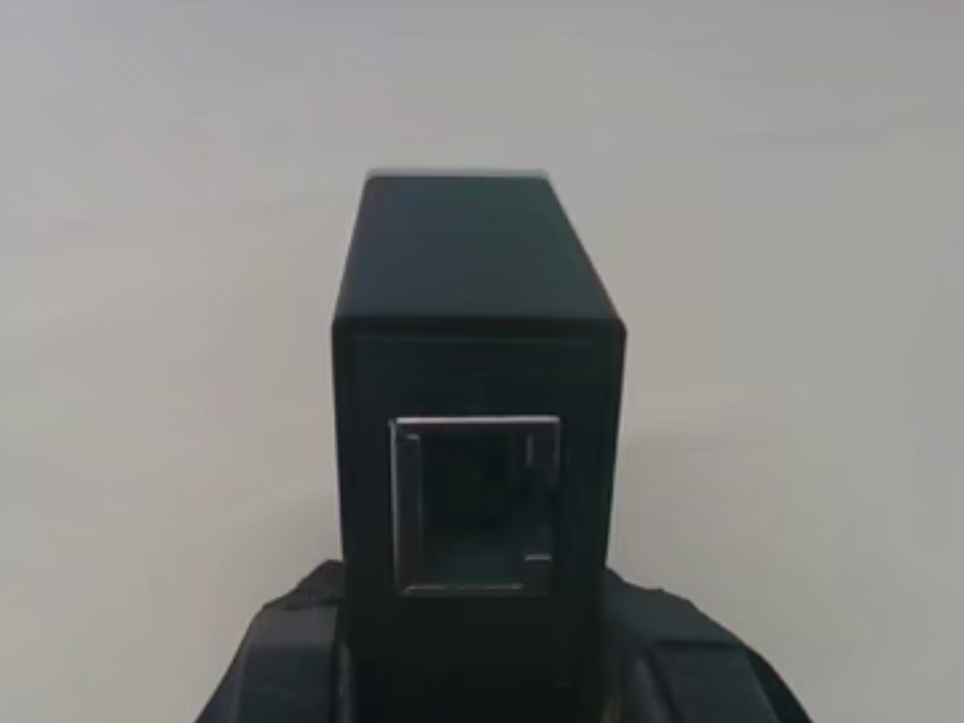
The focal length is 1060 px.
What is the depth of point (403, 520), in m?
0.078
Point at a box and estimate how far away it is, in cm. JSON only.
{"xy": [477, 378], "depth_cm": 7.5}
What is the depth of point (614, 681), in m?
0.079
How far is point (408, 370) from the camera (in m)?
0.075
